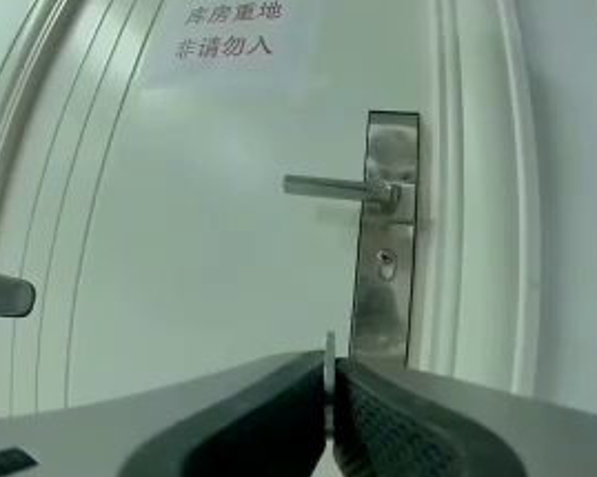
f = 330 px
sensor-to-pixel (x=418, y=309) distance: 37.9 centimetres
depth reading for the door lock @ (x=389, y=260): 39.7 centimetres
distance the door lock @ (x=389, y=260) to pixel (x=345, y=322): 9.3 centimetres
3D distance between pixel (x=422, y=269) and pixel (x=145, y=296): 38.2 centimetres
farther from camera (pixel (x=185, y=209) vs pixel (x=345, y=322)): pixel (x=185, y=209)
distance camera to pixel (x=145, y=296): 47.4 centimetres
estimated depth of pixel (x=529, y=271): 31.3 centimetres
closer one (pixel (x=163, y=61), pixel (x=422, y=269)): pixel (x=422, y=269)
